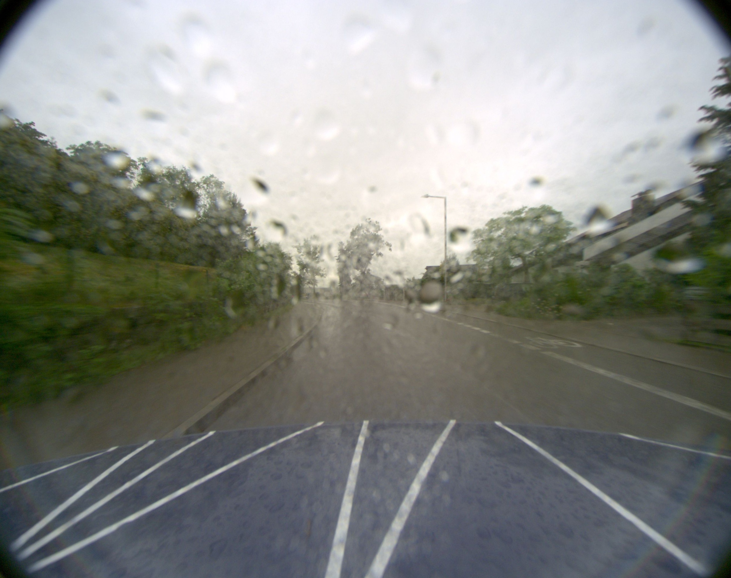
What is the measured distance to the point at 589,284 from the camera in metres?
9.99

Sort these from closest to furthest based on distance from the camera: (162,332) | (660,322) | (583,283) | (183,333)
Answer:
(162,332) → (183,333) → (660,322) → (583,283)

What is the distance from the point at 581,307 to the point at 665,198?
16328 millimetres

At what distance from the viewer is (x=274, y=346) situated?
24.8 ft

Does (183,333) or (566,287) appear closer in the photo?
(183,333)

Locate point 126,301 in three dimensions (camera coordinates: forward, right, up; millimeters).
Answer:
(5491, -5146, -212)

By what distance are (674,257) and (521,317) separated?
6.55 m

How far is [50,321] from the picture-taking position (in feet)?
12.7

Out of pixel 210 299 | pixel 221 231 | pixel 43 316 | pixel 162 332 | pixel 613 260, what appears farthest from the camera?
pixel 221 231

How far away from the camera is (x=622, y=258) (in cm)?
1362

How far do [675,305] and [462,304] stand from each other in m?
10.9

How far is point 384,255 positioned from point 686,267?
39975 mm

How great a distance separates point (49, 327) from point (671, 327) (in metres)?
13.9

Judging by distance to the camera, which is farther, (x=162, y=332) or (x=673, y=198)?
(x=673, y=198)

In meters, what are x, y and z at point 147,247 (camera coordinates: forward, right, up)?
(15.74, -13.45, 2.70)

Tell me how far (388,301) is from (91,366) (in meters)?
27.7

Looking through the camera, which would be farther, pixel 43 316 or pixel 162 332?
pixel 162 332

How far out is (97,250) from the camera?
1266 cm

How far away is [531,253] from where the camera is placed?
19167 millimetres

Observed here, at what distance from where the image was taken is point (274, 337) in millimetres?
8939

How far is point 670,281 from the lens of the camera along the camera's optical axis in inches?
411

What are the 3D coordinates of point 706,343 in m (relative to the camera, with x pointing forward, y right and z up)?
(5.05, 6.68, -1.01)

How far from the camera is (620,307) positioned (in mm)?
9455
